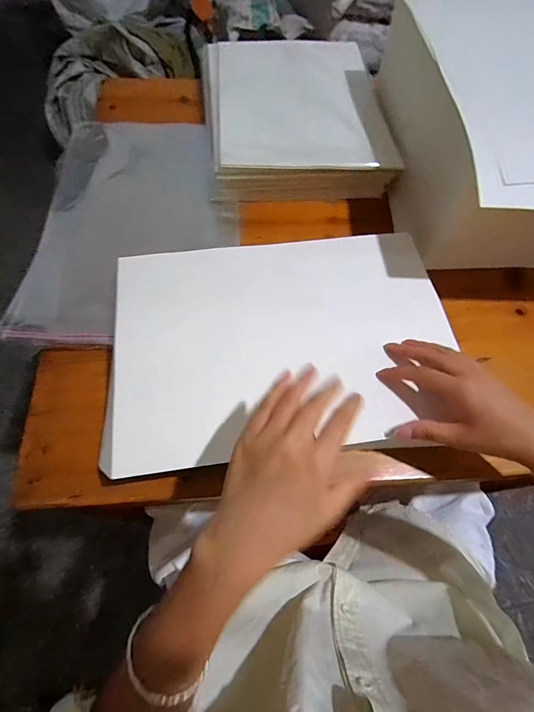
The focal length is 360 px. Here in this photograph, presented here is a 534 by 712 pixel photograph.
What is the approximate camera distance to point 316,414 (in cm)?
26.8

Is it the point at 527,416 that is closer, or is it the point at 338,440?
the point at 338,440

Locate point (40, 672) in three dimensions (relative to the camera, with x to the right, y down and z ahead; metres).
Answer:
(-0.567, 0.792, 0.908)

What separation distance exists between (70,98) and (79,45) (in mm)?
186

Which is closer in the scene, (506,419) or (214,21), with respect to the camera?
(506,419)

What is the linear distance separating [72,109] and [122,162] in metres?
1.297

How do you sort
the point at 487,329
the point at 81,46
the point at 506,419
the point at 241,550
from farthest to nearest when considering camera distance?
the point at 81,46 → the point at 487,329 → the point at 506,419 → the point at 241,550

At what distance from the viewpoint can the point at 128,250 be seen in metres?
0.591

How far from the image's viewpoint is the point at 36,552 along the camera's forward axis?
99.6 cm

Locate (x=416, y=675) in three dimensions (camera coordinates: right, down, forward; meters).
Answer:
(0.139, 0.297, 0.337)

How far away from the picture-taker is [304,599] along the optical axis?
1.408 feet

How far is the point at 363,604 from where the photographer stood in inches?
16.99

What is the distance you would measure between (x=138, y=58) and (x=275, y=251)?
5.002ft

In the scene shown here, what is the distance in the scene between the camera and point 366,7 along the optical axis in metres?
1.320

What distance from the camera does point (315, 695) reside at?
0.960 ft

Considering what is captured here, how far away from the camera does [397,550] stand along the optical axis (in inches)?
19.69

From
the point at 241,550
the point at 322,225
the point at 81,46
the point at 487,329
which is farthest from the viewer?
the point at 81,46

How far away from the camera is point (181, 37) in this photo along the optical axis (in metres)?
1.634

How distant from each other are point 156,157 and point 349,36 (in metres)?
1.248

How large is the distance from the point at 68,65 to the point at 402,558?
1.980 m

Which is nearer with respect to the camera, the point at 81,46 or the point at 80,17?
the point at 81,46

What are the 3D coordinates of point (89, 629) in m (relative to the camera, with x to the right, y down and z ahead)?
(-0.489, 0.752, 0.997)

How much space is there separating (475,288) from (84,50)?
69.46 inches
